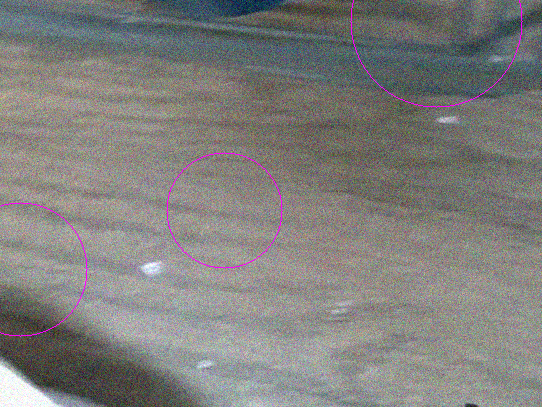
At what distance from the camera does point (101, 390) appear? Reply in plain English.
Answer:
The camera depth at point (101, 390) is 8.6in.
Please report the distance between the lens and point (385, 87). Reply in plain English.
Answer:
The camera depth at point (385, 87) is 8.7in.
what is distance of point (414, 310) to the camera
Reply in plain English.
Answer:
In camera coordinates, point (414, 310) has a depth of 8.4in.
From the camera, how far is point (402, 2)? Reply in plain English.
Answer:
Measured from the camera, point (402, 2) is 8.7in away.
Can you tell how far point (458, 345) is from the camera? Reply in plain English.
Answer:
The estimated depth of point (458, 345) from the camera is 8.4in.
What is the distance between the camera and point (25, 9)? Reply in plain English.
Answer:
The depth of point (25, 9) is 9.0in.
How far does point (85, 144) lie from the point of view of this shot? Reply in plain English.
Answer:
The camera depth at point (85, 144) is 8.8in.
